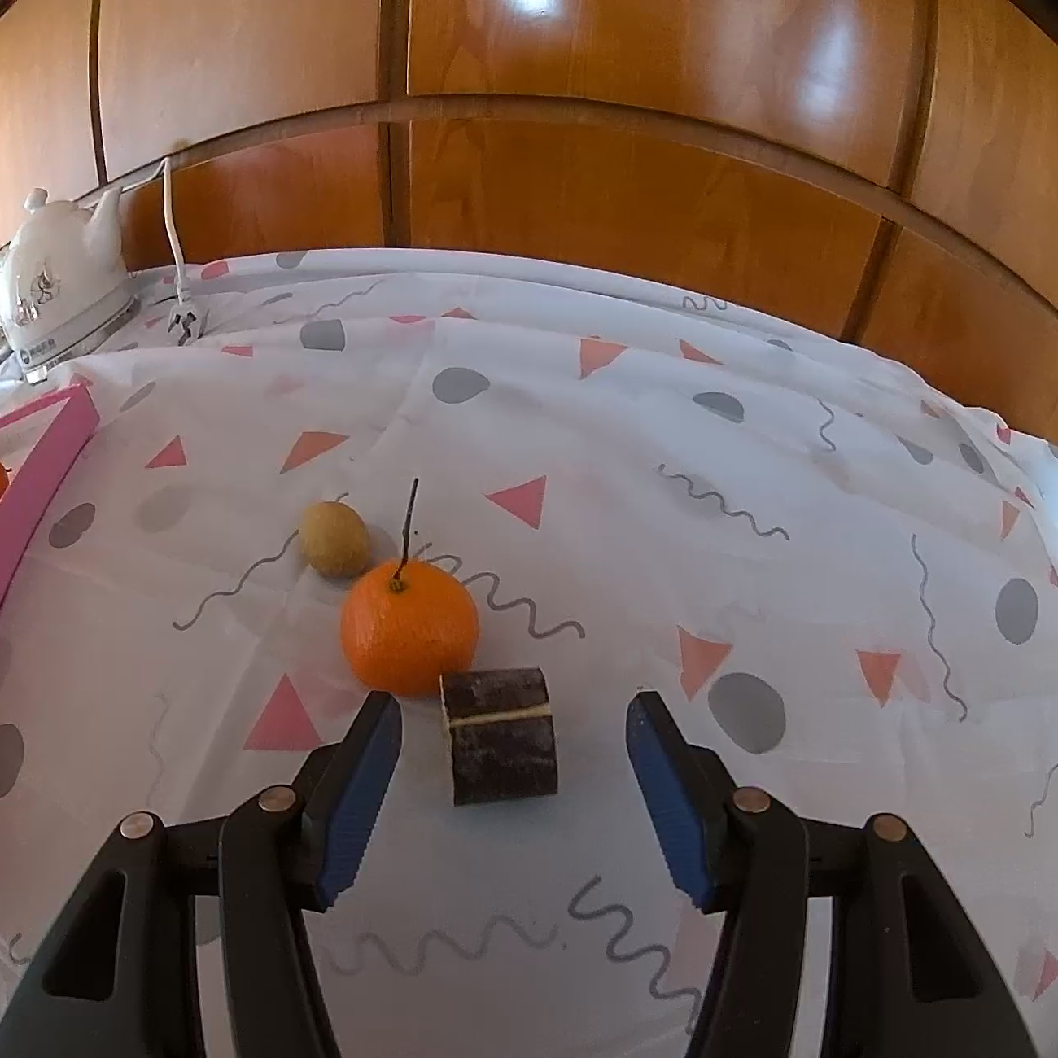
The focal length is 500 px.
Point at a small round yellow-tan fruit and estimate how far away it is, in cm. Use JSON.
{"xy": [335, 538], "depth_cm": 16.4}
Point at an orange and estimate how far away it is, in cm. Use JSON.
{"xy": [412, 630], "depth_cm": 13.0}
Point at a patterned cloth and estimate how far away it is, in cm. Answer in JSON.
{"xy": [715, 504], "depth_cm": 21.0}
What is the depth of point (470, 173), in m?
0.291
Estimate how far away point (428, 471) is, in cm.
21.1
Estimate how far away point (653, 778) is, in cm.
9.4
